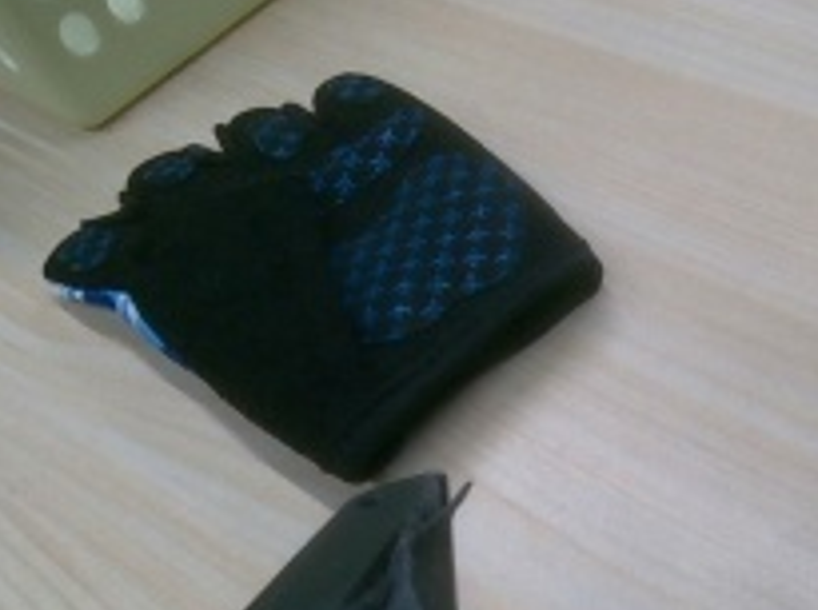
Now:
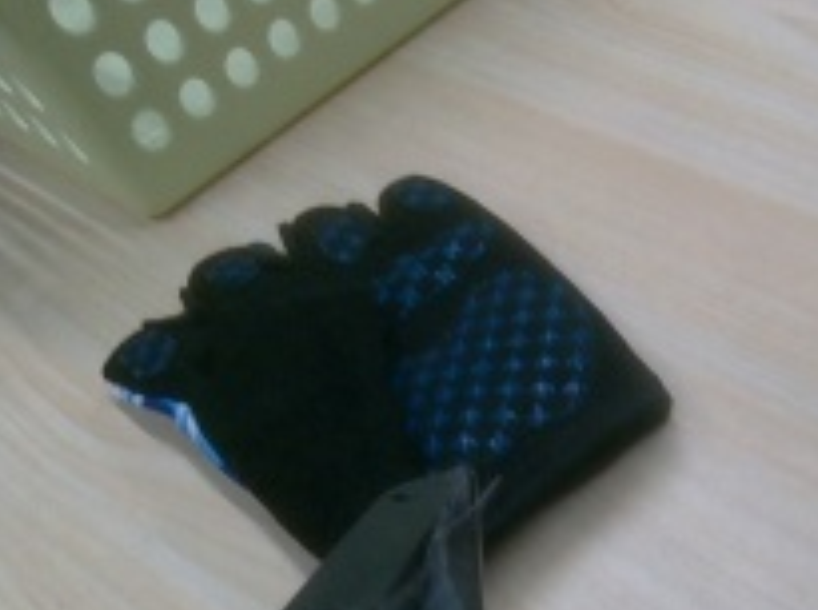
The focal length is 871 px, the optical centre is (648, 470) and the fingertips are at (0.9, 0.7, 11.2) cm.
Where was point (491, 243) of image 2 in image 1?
[423, 129]
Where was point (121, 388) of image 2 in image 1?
[62, 286]
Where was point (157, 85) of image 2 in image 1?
out of view
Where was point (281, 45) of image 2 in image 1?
out of view
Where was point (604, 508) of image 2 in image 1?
[539, 371]
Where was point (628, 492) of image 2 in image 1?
[562, 355]
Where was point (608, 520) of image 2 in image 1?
[543, 382]
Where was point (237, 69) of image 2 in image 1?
out of view
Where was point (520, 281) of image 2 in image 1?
[452, 162]
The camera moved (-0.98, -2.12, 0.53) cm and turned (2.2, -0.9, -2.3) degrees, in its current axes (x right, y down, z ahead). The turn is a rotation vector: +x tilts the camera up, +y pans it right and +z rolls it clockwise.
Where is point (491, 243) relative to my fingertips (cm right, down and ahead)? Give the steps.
Same point in image 1: (423, 129)
Lens distortion: small
Without the rotation = (423, 129) rotated by (-2.2, 0.9, 2.3) degrees = (454, 160)
Parallax in y = 160 − 243 = -83 px
Pixels from centre = 160 − 470 = -310 px
Depth = (focal length × move down − pixels from centre × move ahead) / parallax = (871 × (-2.12) − (-310) × 0.53) / (-83) = (-1846.52 − (-164.3)) / (-83) = -1682.22 / (-83) = 20.3 cm
Right of the camera = (x − centre x) × depth / focal length = (491 − 648) × 20.3 / 871 = -3.7 cm
Down from the camera = (y − centre y) × depth / focal length = (243 − 470) × 20.3 / 871 = -5.3 cm
From the fingertips = (right, down, depth) − fingertips = (-3.7, -5.3, 20.3) − (0.9, 0.7, 11.2) = (-4.6, -6.0, 9.1) cm
Is that point where the fingertips would close? no
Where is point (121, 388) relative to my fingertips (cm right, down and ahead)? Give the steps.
Same point in image 1: (62, 286)
Lens distortion: small
Without the rotation = (62, 286) rotated by (-2.2, 0.9, 2.3) degrees = (93, 300)
Parallax in y = 300 − 388 = -88 px
Pixels from centre = 300 − 470 = -170 px
Depth = (focal length × move down − pixels from centre × move ahead) / parallax = (871 × (-2.12) − (-170) × 0.53) / (-88) = (-1846.52 − (-90.1)) / (-88) = -1756.42 / (-88) = 20.0 cm
Right of the camera = (x − centre x) × depth / focal length = (121 − 648) × 20.0 / 871 = -12.1 cm
Down from the camera = (y − centre y) × depth / focal length = (388 − 470) × 20.0 / 871 = -1.9 cm
From the fingertips = (right, down, depth) − fingertips = (-12.1, -1.9, 20.0) − (0.9, 0.7, 11.2) = (-13.0, -2.6, 8.8) cm
Is that point where the fingertips would close? no
